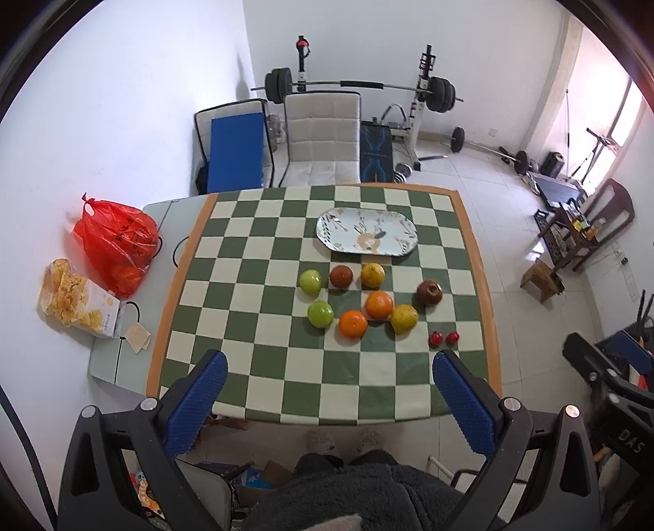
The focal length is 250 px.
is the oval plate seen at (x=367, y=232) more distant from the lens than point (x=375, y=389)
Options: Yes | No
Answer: Yes
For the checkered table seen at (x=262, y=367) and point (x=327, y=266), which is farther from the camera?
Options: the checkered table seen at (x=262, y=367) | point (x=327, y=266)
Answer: point (x=327, y=266)
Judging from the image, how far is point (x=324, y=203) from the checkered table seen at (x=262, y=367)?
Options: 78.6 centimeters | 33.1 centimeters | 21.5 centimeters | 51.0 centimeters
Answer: 51.0 centimeters
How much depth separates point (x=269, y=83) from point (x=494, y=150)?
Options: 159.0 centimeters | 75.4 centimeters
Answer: 75.4 centimeters
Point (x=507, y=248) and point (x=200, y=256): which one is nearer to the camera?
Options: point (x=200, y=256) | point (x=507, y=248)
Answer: point (x=200, y=256)
